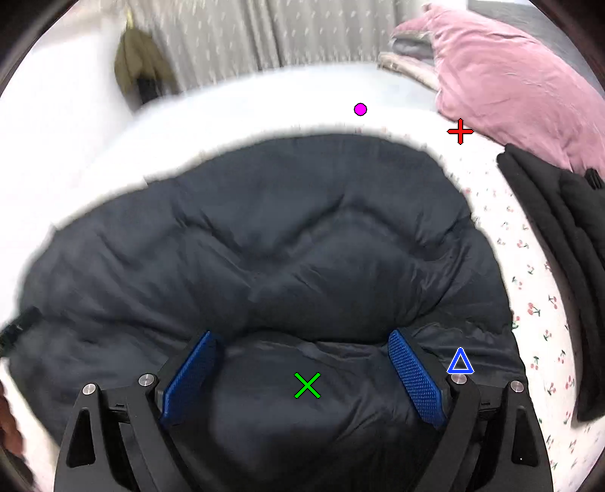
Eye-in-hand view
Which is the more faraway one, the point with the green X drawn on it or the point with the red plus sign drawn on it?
the point with the red plus sign drawn on it
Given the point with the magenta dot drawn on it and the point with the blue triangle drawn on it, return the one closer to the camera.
the point with the blue triangle drawn on it
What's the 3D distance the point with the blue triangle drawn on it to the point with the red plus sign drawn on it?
approximately 15.7 inches
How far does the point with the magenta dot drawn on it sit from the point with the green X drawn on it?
approximately 17.5 inches
